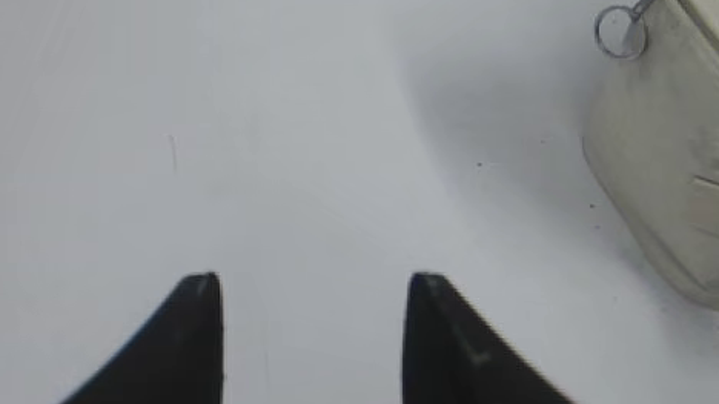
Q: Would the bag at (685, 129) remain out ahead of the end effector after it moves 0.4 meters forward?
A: Nope
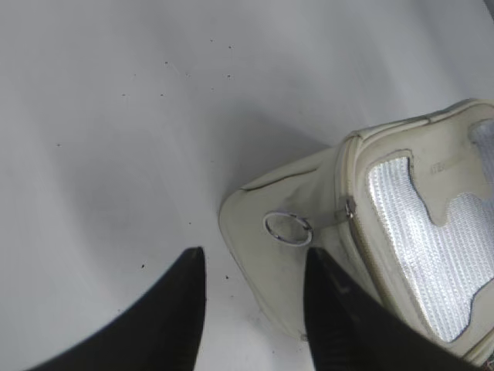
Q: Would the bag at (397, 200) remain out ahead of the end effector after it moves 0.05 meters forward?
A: Yep
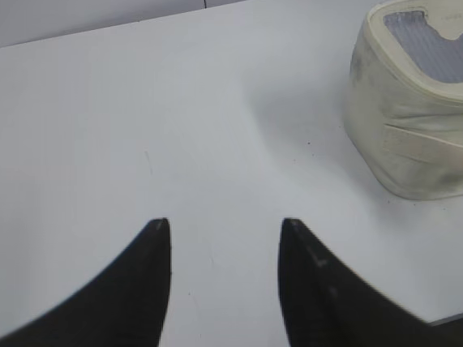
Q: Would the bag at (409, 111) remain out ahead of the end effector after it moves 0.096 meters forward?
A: Yep
